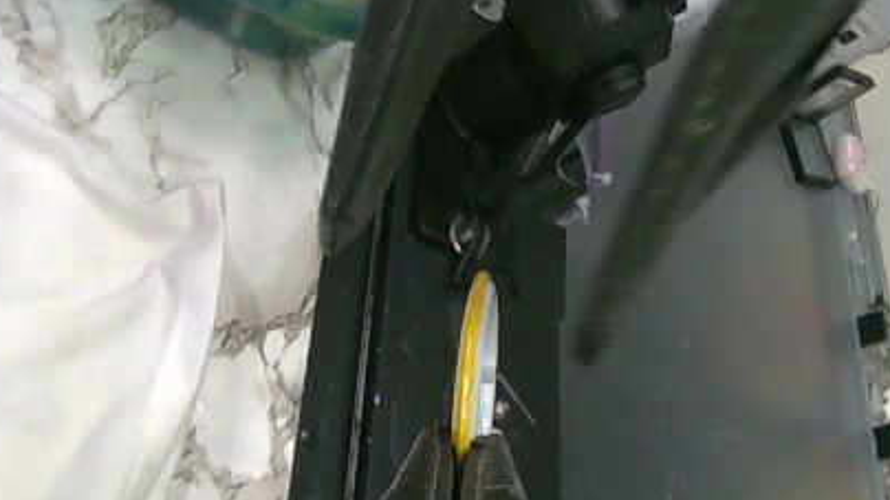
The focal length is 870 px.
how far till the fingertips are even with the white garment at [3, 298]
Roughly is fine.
5 inches

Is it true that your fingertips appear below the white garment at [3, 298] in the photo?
yes

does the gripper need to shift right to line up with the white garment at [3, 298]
no

